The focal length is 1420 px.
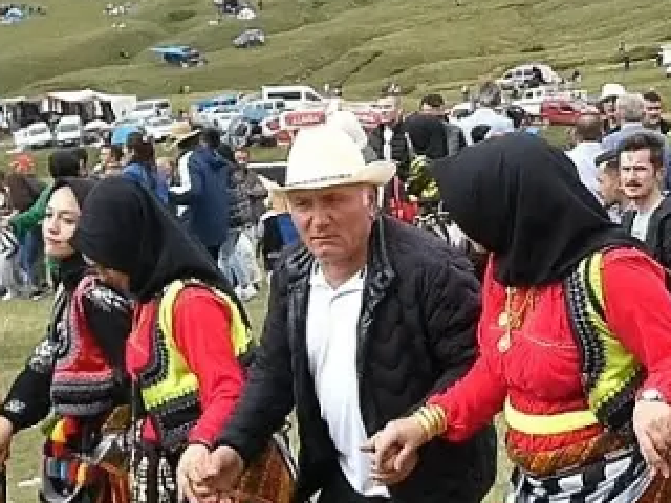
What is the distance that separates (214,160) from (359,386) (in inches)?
358

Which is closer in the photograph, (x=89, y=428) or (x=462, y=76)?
(x=89, y=428)

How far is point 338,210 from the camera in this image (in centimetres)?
424

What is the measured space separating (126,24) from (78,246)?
6500cm

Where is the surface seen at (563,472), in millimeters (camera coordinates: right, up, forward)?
(610, -598, 3770)

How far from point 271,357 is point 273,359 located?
1 cm

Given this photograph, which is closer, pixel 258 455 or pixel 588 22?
pixel 258 455

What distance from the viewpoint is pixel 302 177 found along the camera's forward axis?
4.15 metres

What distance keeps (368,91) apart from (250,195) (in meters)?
32.8

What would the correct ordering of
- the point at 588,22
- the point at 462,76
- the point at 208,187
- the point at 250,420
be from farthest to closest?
1. the point at 588,22
2. the point at 462,76
3. the point at 208,187
4. the point at 250,420

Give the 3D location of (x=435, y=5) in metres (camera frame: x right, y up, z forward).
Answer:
(4.88, 11.98, 69.28)

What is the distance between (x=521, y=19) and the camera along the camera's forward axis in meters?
63.7

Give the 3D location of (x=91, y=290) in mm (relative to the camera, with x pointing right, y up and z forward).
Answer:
(-850, -140, 5260)

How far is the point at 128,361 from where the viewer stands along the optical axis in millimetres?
5110

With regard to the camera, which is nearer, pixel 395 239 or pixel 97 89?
pixel 395 239

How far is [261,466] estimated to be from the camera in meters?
5.07

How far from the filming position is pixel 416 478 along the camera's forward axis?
164 inches

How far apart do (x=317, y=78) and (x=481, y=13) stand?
490 inches

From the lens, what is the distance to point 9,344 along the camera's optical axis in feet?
45.3

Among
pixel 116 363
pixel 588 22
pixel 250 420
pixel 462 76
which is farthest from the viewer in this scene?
pixel 588 22

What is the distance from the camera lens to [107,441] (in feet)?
17.3

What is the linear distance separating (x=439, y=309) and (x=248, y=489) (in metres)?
1.22

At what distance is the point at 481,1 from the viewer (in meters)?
69.0
